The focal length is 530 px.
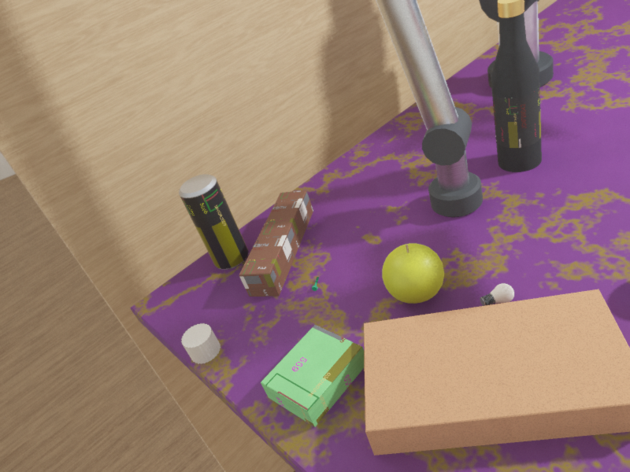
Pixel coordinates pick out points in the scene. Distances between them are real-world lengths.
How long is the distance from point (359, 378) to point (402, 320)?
7.6cm

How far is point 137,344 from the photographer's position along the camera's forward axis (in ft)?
3.043

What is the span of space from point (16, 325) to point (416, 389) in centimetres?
215.4

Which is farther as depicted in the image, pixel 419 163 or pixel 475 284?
pixel 419 163

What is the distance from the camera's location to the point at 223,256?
748 mm

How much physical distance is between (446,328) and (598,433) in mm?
152

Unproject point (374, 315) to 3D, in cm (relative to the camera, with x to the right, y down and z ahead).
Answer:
(6.9, 9.2, 61.7)

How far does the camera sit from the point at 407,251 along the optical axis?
0.589 metres

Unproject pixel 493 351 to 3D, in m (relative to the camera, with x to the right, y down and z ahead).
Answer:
(0.163, 0.105, 0.488)

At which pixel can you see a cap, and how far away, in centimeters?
(201,343), 61.7 centimeters

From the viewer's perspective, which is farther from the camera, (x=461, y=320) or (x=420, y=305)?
(x=420, y=305)

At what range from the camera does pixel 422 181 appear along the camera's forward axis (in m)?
0.810

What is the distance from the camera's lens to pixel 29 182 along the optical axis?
73.8 cm

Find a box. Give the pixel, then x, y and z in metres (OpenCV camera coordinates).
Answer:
[496, 374], at (0.159, 0.122, 0.468)

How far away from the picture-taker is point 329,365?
0.542 metres

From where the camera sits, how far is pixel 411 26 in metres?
0.592

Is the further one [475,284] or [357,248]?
[357,248]

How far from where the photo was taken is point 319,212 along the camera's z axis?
82.1 centimetres

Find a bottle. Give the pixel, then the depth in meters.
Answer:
(516, 93), 0.691 meters

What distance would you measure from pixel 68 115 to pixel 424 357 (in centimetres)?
58.2
